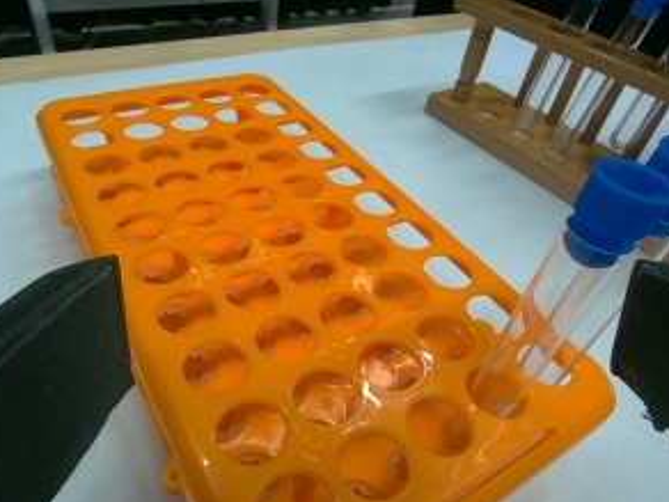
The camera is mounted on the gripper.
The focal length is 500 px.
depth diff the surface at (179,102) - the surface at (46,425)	0.197 m
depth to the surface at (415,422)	0.138 m
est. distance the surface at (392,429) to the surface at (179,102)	0.204 m
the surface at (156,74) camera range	0.381 m
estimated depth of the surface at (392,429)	0.133 m
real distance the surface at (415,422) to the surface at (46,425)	0.098 m
